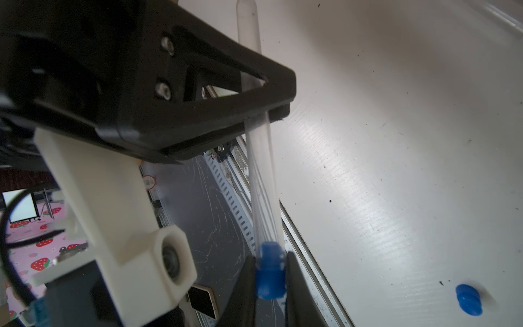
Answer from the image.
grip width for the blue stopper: 1.3 centimetres
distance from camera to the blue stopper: 8.1 centimetres
